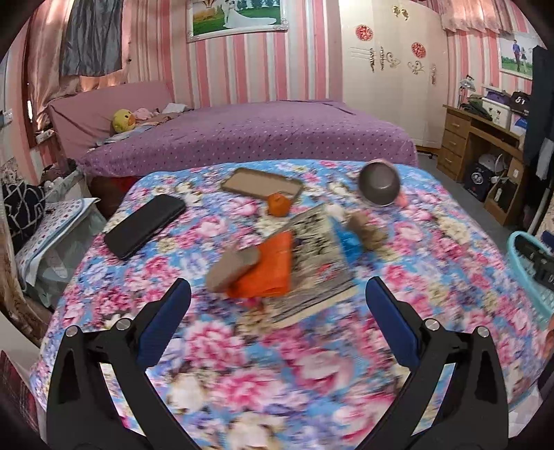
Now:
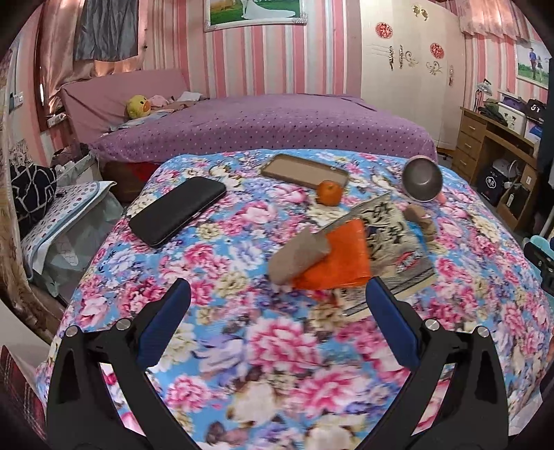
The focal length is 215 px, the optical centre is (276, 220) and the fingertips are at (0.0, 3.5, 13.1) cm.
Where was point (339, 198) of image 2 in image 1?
[288, 208]
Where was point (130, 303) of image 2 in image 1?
[101, 307]
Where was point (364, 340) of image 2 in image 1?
[289, 346]
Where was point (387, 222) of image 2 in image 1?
[314, 233]
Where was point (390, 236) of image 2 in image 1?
[315, 247]
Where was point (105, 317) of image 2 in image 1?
[82, 319]
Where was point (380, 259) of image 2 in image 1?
[302, 270]
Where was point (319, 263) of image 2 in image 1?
[247, 274]
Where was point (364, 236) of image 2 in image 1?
[290, 248]
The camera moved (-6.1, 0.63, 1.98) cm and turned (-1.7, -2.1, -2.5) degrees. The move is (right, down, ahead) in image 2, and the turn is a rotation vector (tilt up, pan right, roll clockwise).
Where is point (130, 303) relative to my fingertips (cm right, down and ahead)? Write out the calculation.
Same point in image 1: (101, 307)
Lens distortion: too large to triangulate
Estimated depth: about 16.8 cm
Right of the camera: about -14.8 cm
Down from the camera: about 8.4 cm
Offset = (right, down, depth) - fingertips = (-14.8, 8.4, 16.8) - (0.0, 3.5, 13.1) = (-14.8, 4.9, 3.7) cm
Between the fingers? no
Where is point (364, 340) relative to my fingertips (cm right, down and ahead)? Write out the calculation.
Same point in image 1: (289, 346)
Lens distortion: too large to triangulate
Estimated depth: about 14.7 cm
Right of the camera: about 7.3 cm
Down from the camera: about 10.0 cm
Offset = (right, down, depth) - fingertips = (7.3, 10.0, 14.7) - (0.0, 3.5, 13.1) = (7.3, 6.5, 1.6) cm
Between the fingers? no
